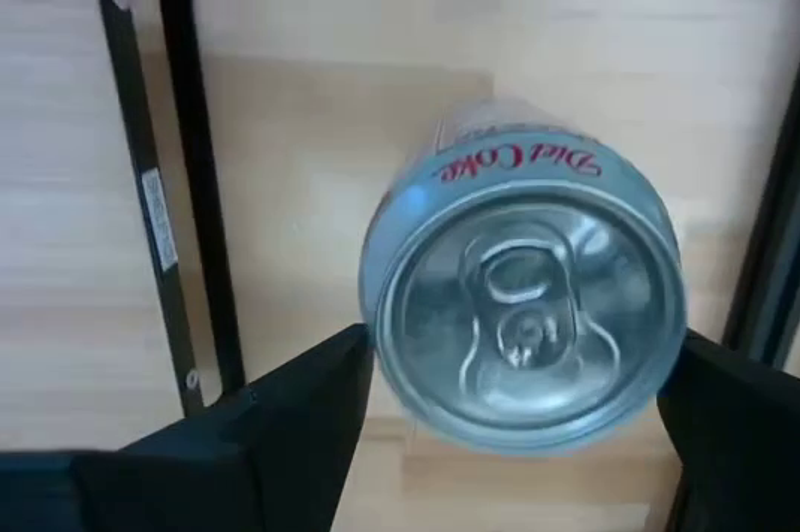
[request] Am I supposed to move up or down in my camera frame to point at the silver Diet Coke can near (x=521, y=313)?
[reply] up
